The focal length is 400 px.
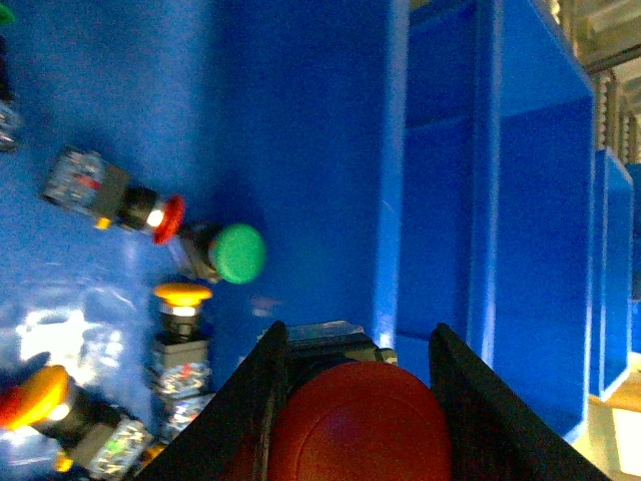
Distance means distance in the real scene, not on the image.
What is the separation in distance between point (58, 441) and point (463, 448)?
0.813ft

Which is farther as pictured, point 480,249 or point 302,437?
point 480,249

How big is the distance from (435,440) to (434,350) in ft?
0.063

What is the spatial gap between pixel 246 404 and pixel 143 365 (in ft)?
0.767

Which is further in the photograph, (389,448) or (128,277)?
(128,277)

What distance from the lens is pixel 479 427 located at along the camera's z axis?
0.068 metres

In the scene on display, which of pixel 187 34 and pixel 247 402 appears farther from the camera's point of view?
pixel 187 34

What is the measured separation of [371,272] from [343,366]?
0.131 meters

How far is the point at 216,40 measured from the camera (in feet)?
1.049

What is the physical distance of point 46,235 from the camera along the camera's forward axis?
237mm

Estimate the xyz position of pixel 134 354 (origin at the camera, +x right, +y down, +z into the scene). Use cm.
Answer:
(-12.5, 7.3, 26.8)

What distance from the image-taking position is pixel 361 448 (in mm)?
71

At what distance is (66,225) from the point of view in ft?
0.801

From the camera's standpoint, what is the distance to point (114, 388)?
0.257m

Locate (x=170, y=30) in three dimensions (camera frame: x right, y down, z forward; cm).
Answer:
(-11.5, -16.6, 30.5)

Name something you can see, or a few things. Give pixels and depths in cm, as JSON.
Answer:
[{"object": "red button", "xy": [356, 426], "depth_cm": 7.2}]

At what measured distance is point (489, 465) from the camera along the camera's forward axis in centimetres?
6.4

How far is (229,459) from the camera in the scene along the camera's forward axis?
0.202ft
